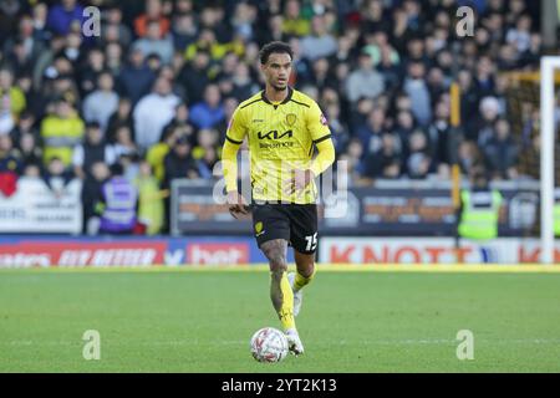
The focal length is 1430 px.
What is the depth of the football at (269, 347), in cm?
1042.2
